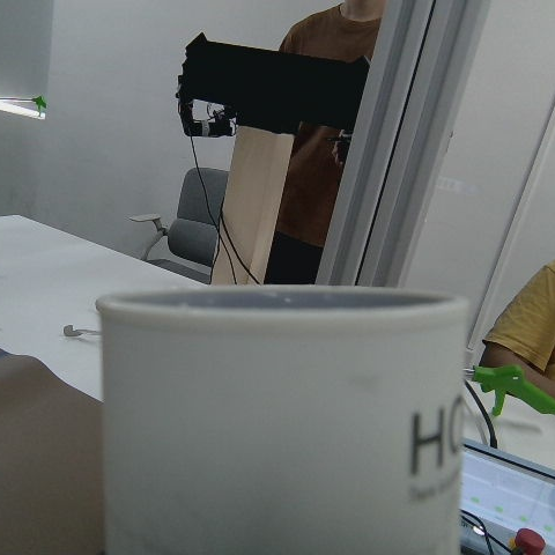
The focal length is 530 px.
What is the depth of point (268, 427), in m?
0.121
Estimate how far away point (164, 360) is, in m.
0.112
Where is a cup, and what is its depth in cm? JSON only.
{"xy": [283, 419], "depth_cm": 12.3}
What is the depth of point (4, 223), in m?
1.498
